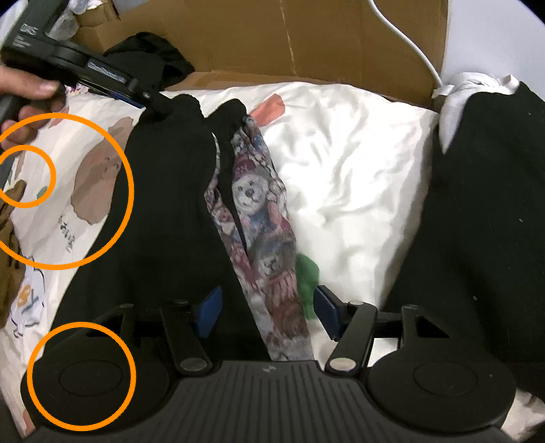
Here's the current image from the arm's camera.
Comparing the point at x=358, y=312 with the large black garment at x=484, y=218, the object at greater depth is the large black garment at x=484, y=218.
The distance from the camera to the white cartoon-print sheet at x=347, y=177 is 0.233 metres.
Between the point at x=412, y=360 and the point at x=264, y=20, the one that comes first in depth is the point at x=412, y=360.
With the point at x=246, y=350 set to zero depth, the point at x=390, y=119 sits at 0.107 metres.
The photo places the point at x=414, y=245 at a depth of 0.159 metres.
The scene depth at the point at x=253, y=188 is 0.201 metres.
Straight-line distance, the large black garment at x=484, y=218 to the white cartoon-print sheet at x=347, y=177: 0.135 metres.
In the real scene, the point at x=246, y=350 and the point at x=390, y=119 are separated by 0.270 metres, point to point.
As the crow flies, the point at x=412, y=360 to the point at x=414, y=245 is 0.125 metres.
